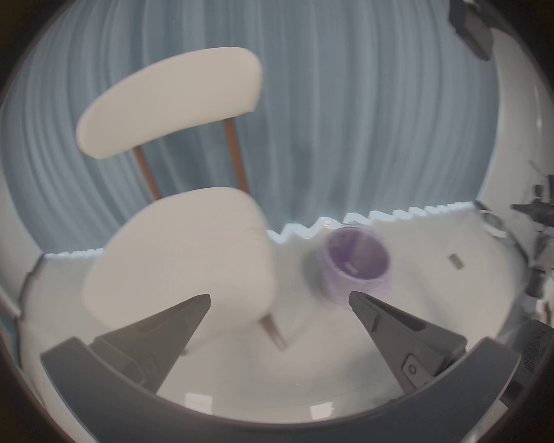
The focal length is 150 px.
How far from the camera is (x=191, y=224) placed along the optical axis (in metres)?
0.272

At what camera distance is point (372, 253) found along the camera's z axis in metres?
0.473

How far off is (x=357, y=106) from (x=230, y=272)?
2.339ft

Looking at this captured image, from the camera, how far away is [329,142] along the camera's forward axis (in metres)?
0.602

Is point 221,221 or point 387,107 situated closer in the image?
point 221,221

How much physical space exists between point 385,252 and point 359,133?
1.586ft

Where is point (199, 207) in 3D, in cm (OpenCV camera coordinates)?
(-17.7, -3.3, 31.9)

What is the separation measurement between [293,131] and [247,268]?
1.941 ft

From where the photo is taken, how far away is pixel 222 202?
12.95 inches

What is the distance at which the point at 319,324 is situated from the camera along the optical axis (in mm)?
472

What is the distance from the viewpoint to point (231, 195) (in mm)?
360

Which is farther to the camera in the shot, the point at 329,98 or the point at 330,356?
the point at 329,98

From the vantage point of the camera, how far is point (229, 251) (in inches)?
8.36

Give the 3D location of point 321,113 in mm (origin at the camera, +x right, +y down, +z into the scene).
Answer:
(178, -431, 497)

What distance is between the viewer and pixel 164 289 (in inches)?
6.71

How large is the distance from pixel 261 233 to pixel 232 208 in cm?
10.3

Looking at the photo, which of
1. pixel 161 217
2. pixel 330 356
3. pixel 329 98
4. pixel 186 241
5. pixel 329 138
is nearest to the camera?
pixel 186 241

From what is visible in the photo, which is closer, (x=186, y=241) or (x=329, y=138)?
(x=186, y=241)

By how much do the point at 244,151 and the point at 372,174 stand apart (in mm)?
678

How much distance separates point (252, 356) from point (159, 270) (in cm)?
44.9

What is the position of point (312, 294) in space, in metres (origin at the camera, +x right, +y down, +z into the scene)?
(0.149, 0.299, 0.576)

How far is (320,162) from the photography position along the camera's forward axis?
1.995ft

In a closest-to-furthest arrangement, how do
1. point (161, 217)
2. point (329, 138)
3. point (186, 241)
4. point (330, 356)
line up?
point (186, 241) → point (161, 217) → point (330, 356) → point (329, 138)
